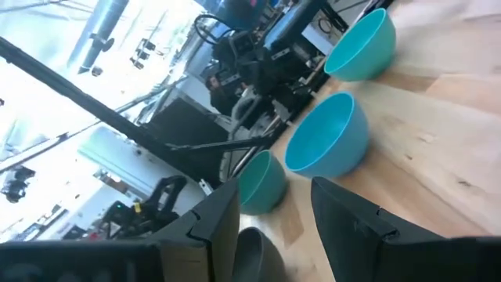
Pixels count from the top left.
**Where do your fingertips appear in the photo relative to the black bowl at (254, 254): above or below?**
The fingertips appear above the black bowl at (254, 254) in the photo.

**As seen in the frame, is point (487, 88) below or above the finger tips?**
Point (487, 88) appears above the finger tips in the frame.

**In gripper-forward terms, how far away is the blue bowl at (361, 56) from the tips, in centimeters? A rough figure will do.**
Roughly 37 cm ahead of the tips.

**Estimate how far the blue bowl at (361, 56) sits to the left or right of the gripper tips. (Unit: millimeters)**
Best guess: 182 mm to the right.

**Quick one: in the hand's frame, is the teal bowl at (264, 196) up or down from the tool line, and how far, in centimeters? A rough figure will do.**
The TCP, moving up or down in the end effector's frame to center on the teal bowl at (264, 196), needs to go 21 cm down.

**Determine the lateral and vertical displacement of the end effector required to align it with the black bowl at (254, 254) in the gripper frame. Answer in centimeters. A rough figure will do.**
It's 1 cm to the left and 25 cm down in the gripper's frame.

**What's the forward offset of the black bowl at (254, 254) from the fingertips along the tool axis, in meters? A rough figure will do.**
That'd be 0.22 m.

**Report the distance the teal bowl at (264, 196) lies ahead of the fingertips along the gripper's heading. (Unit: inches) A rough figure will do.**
13 in from the fingertips.

